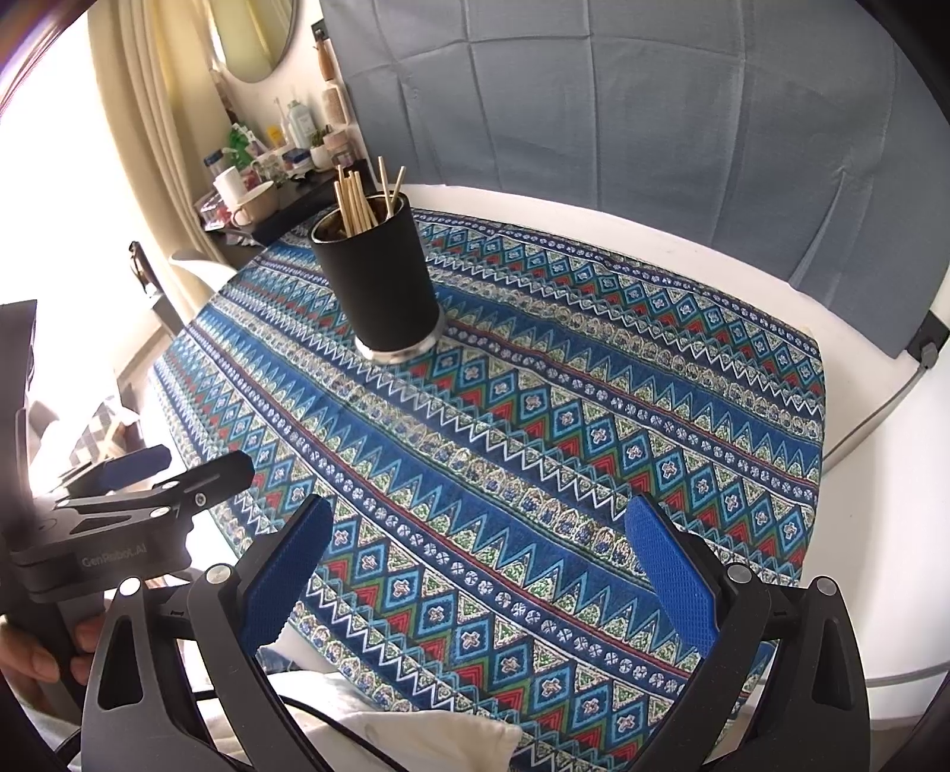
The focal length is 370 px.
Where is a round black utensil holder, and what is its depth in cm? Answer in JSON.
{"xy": [377, 274], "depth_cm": 32.7}
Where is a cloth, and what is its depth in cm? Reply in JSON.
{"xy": [480, 580], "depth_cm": 26.8}
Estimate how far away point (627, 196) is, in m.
0.481
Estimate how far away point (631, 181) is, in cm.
45.5
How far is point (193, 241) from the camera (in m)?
0.891
